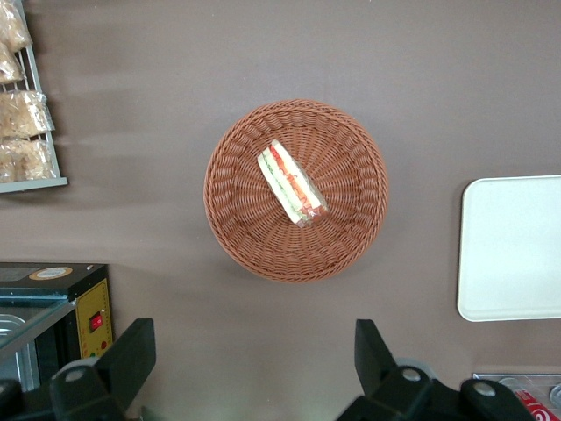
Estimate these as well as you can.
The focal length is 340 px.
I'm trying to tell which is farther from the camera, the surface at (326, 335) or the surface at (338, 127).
the surface at (326, 335)
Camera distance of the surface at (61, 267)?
59.5 cm
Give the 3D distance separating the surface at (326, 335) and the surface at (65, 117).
60.5 cm
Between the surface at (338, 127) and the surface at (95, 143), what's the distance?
41.4 cm
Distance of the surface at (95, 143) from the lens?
58.4 cm
